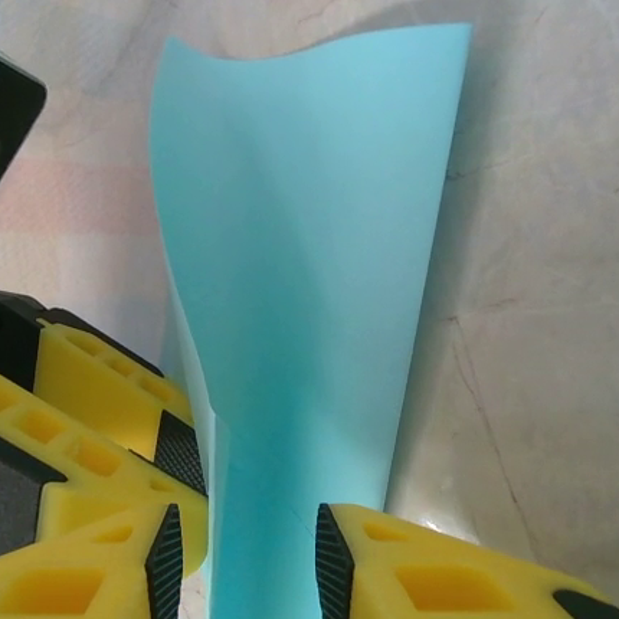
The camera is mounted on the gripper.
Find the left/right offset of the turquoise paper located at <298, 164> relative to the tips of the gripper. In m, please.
right: 0.011

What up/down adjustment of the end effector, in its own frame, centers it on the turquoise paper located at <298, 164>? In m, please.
up: 0.048

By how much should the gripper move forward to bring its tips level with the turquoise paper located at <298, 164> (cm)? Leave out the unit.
5.8

